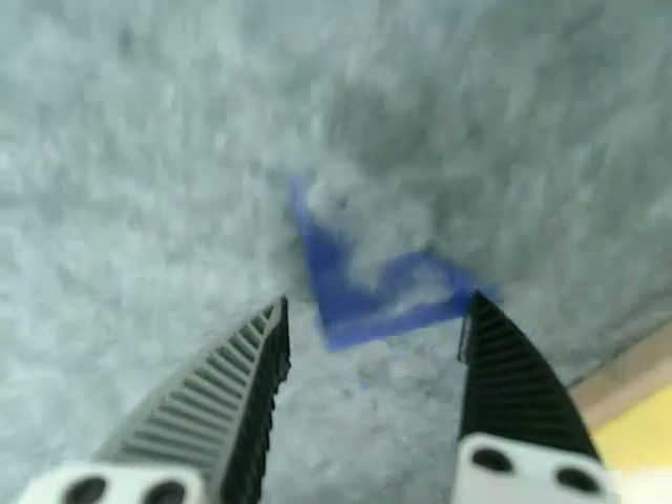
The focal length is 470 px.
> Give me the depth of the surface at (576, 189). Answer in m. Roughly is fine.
approx. 0.11 m
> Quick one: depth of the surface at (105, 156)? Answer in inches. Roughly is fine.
approx. 4 in
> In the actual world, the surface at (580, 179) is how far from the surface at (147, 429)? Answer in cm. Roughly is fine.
approx. 11 cm
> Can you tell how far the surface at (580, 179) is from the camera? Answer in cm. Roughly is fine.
approx. 11 cm
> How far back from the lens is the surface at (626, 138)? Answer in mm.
approx. 107 mm
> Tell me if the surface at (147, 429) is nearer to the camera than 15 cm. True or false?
true
